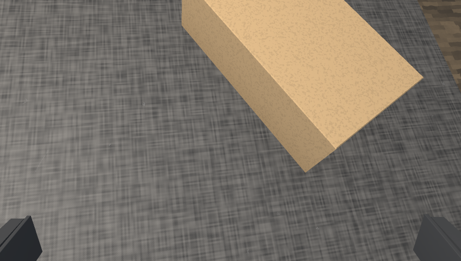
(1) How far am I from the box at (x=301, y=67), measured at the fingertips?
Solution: About 21.0cm from the box.
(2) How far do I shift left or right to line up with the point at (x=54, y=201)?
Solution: Close to 14.3cm to the left.
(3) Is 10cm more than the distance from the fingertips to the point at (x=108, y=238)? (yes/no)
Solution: No.
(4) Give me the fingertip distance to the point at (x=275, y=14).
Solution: Close to 24.5cm.
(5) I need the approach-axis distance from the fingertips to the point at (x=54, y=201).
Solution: Approximately 14.8cm.
